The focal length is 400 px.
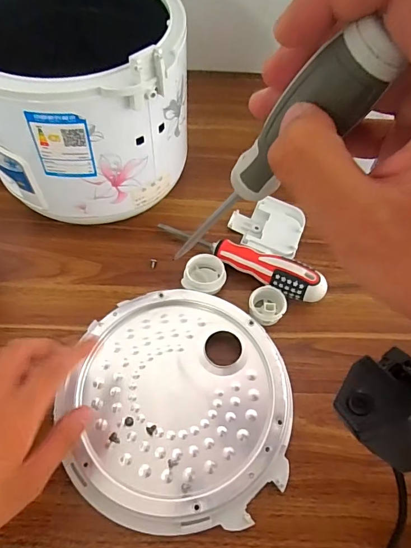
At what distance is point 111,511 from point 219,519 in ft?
0.269

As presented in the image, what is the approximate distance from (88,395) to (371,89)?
0.303 meters

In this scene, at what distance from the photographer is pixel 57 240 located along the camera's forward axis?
43.3cm

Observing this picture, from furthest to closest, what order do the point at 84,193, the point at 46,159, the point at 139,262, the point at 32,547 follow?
the point at 139,262
the point at 84,193
the point at 46,159
the point at 32,547

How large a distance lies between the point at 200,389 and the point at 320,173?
0.850 feet

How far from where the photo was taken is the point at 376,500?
12.13 inches

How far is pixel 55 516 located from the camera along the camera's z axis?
0.299 meters

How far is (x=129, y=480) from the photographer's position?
304 mm

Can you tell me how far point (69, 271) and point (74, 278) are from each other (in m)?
0.011

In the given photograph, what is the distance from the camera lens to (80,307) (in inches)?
15.45

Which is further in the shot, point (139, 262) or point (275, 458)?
point (139, 262)

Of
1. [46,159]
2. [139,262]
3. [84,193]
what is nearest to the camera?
[46,159]

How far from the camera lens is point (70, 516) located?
0.301 metres

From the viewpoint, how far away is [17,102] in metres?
0.307

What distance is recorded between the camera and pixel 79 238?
0.435 meters

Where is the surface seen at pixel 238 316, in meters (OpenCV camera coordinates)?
(0.031, 0.040, 0.370)

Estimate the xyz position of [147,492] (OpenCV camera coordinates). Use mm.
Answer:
(-44, 164, 300)

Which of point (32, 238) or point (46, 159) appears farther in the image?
point (32, 238)

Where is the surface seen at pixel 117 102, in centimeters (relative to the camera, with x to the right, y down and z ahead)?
(-6.7, -13.1, 30.6)

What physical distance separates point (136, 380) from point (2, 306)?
0.155 metres

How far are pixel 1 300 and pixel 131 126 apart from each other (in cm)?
21.0

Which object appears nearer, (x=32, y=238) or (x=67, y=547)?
(x=67, y=547)

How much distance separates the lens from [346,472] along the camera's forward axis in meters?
0.320
